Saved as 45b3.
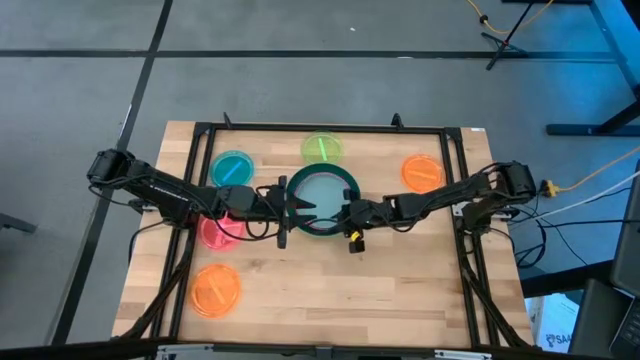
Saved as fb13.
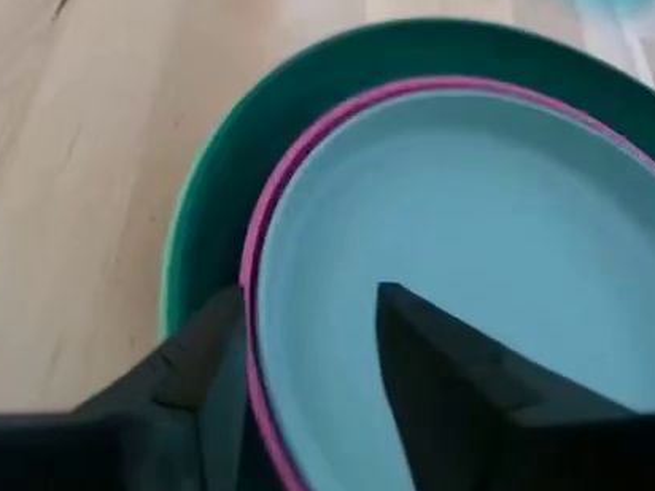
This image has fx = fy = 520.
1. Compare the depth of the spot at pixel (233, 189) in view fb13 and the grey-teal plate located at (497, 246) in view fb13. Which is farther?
the grey-teal plate located at (497, 246) in view fb13
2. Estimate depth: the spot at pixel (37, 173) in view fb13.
0.18 meters
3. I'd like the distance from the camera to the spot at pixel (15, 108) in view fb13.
0.18 meters
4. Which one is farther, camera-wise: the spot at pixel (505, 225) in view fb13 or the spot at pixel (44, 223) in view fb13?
the spot at pixel (505, 225) in view fb13
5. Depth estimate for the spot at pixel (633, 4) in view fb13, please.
0.35 meters
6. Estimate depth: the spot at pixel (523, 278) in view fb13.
0.22 meters
